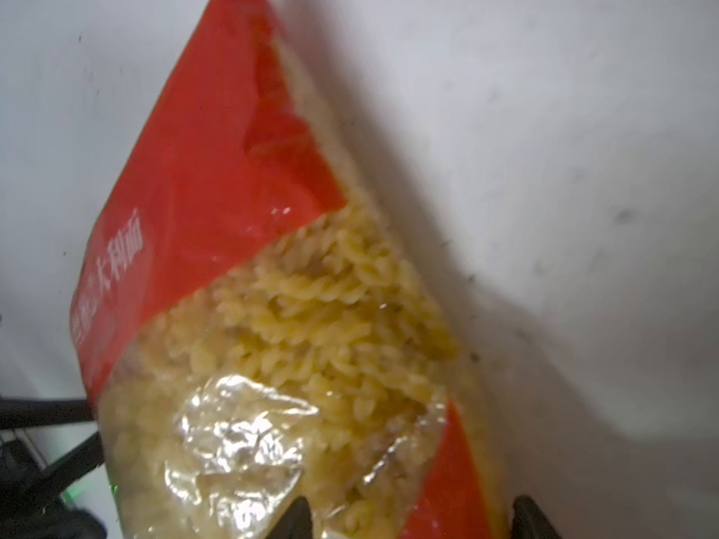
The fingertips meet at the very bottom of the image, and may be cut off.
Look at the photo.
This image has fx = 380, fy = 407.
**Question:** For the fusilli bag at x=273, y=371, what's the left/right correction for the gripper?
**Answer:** 3.4 centimeters to the left

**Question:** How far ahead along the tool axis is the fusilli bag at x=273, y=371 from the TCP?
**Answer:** 1.7 centimeters

